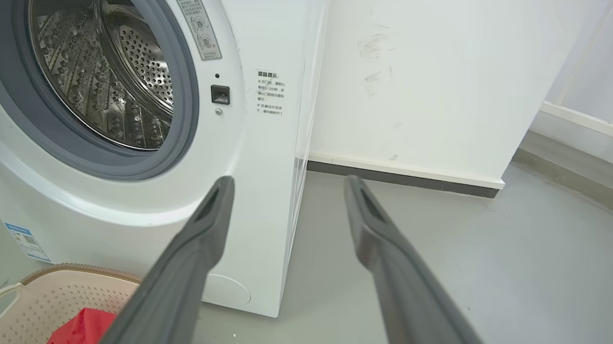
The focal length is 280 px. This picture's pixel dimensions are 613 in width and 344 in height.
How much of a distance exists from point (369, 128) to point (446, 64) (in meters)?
0.286

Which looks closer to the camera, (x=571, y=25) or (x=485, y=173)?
(x=571, y=25)

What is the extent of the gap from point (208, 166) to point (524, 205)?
1.129m

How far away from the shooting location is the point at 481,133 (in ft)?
2.998

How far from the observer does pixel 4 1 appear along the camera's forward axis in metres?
0.327

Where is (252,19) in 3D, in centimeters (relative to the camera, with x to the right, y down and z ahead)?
(-5.2, -14.9, 26.4)

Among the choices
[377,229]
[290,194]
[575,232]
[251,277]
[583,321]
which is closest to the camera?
[377,229]

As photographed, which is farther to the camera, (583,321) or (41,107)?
(583,321)

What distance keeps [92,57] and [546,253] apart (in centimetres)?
136.1

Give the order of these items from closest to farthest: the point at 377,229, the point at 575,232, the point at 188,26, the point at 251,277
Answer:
the point at 377,229, the point at 188,26, the point at 251,277, the point at 575,232

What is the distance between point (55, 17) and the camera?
483 mm

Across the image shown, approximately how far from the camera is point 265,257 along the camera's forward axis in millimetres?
466

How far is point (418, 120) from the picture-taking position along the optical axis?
0.917 m

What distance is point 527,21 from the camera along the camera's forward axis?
725mm

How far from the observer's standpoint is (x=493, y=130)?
902 millimetres

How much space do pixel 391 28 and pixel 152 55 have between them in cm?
65.5

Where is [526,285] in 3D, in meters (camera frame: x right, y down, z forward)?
(0.574, 0.297, 0.750)

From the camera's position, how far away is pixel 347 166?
1.041m

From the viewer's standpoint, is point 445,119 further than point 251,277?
Yes

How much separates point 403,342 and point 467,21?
0.902 meters

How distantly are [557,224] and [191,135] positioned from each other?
1.184m

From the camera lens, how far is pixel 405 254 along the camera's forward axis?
80 mm

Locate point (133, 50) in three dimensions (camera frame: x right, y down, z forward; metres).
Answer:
(-0.466, -0.330, 0.705)
